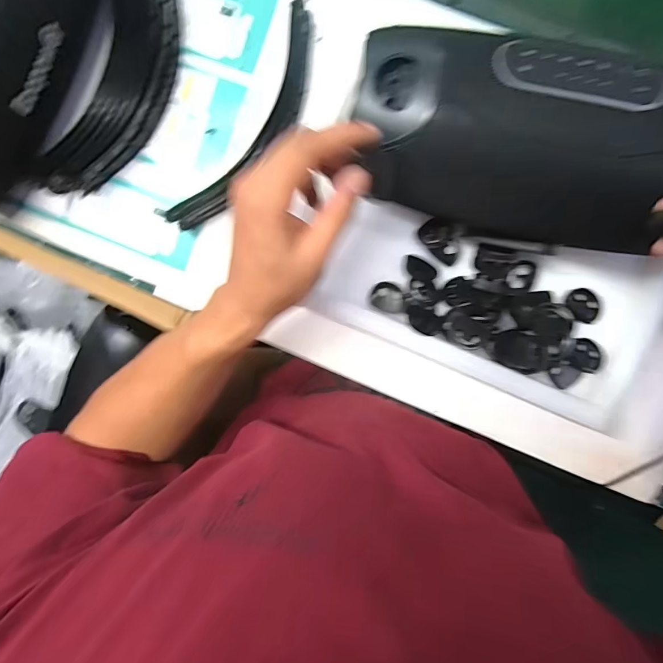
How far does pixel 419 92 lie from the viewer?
10.04 inches

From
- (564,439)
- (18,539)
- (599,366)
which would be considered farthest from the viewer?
(564,439)

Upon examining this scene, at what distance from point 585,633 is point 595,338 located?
0.785 ft

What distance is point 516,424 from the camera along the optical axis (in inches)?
16.48

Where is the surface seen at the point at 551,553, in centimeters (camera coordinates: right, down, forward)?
(14.8, 14.7, 26.9)

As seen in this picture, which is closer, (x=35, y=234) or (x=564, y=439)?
(x=564, y=439)

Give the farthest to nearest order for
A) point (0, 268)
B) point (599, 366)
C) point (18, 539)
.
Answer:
point (0, 268) → point (599, 366) → point (18, 539)

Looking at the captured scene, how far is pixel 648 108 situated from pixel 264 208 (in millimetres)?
245

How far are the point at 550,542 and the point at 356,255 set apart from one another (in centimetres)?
27.8

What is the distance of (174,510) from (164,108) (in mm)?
388

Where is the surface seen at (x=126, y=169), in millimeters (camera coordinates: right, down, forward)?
(-220, -176, 433)

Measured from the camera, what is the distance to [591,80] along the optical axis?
0.239 metres

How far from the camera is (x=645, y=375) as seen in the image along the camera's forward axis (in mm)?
361

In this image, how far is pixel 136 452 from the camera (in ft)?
1.159

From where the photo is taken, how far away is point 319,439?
0.327 m

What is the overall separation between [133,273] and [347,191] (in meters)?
0.295

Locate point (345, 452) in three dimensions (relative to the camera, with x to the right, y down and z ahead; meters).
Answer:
(0.012, 0.093, 0.316)

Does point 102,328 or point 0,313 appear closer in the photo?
point 102,328

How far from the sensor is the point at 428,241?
37.6cm

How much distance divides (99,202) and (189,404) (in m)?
0.256

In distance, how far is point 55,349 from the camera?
0.573 metres

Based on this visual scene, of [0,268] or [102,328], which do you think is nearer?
[102,328]

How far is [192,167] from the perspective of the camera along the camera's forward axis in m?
0.430
